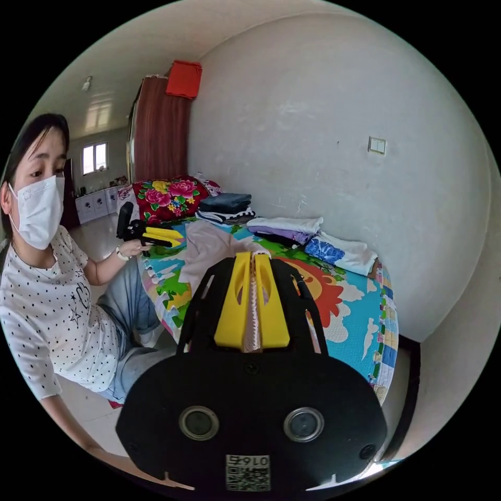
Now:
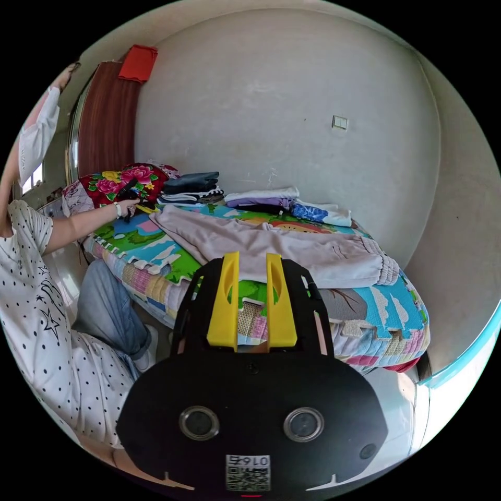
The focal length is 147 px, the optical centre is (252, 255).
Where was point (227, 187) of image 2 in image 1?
[259, 209]
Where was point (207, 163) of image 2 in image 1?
[245, 184]
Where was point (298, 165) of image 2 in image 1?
[329, 194]
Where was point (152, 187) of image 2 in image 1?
[192, 202]
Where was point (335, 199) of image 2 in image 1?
[367, 237]
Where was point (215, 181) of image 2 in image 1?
[248, 203]
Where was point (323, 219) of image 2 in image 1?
[336, 262]
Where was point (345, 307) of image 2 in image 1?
hidden
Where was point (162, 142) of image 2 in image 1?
[209, 159]
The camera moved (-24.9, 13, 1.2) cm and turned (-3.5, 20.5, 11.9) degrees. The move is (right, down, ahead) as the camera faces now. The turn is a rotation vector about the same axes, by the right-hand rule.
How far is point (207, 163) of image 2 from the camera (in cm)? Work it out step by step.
Match in image 1: (245, 184)
Lens distortion: too large to triangulate
Depth by eye ≈ 108.2 cm
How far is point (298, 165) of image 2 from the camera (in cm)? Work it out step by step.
Match in image 1: (329, 194)
Lens distortion: too large to triangulate
Depth by eye ≈ 93.3 cm
